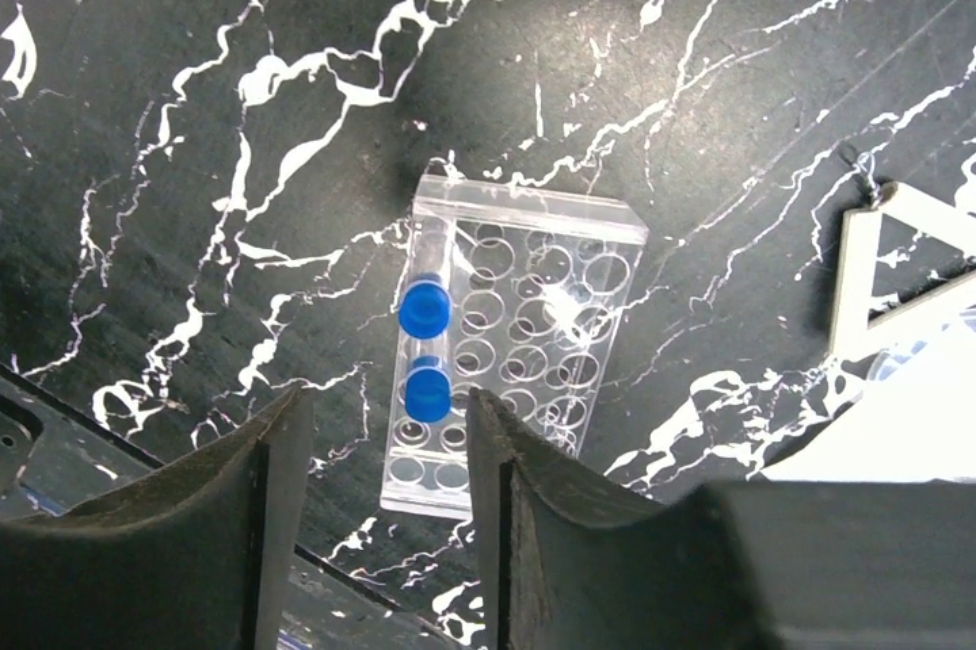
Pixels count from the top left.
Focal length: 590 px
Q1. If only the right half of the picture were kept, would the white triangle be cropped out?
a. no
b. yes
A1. a. no

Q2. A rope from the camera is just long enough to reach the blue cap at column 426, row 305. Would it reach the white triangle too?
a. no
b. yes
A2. a. no

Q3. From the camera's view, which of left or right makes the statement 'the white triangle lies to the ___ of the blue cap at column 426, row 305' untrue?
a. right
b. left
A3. b. left

